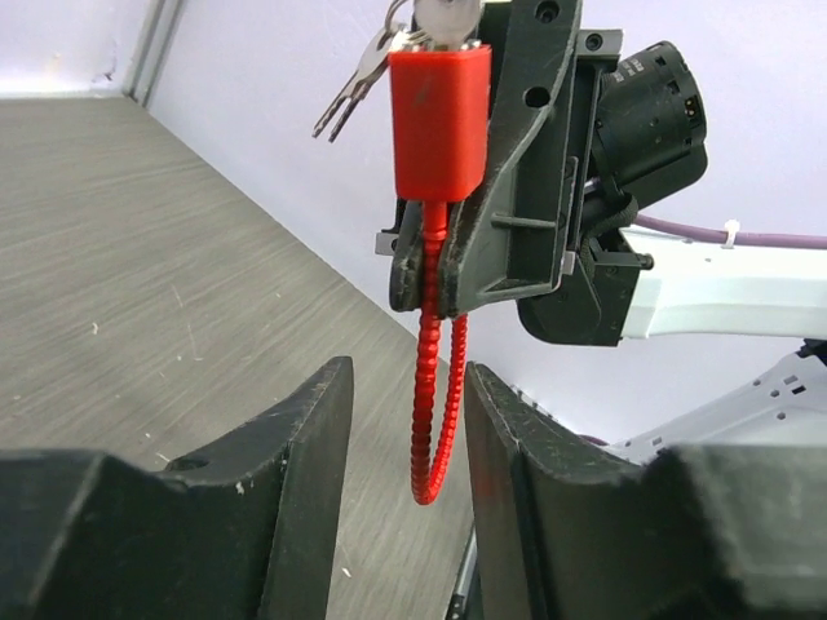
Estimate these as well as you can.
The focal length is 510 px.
how far is the key located at (394, 38) in front of gripper along the direction its pointing
Reply in plain English.
1.3 in along the approach axis.
Would the tool's pointing direction hit within 1 in of the key located at (394, 38)? Return a boolean.
False
